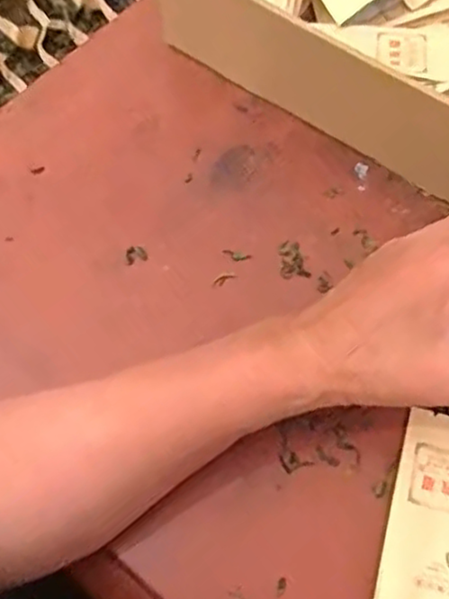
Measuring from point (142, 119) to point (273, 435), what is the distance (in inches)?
8.84

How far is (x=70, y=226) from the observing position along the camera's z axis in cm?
43.8

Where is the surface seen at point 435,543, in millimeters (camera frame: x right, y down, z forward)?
(106, 122, 344)

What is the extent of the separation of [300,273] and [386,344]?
0.391ft

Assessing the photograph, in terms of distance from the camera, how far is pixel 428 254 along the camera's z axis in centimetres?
31.6

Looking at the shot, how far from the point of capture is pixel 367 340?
1.018 feet

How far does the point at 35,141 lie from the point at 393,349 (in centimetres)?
27.9

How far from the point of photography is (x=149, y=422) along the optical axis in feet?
1.067

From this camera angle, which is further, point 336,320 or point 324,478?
point 324,478

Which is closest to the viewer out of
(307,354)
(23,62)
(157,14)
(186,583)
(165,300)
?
(307,354)

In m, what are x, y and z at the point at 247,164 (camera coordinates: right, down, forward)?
(0.016, -0.088, 0.449)

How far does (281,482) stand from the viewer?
0.376m

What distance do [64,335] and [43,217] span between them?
0.253 ft

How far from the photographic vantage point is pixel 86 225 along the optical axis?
0.438 m

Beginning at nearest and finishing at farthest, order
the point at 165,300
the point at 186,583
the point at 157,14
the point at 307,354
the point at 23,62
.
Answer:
the point at 307,354
the point at 186,583
the point at 165,300
the point at 157,14
the point at 23,62

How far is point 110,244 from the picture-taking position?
0.433 meters

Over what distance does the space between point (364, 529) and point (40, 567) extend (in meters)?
0.159

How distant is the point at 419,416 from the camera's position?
14.85 inches

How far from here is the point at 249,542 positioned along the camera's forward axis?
367mm

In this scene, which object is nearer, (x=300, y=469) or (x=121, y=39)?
(x=300, y=469)

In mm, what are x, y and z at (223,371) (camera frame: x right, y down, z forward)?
(0, 33, 328)

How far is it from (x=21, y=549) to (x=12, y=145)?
25.5 centimetres

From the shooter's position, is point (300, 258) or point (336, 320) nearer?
point (336, 320)
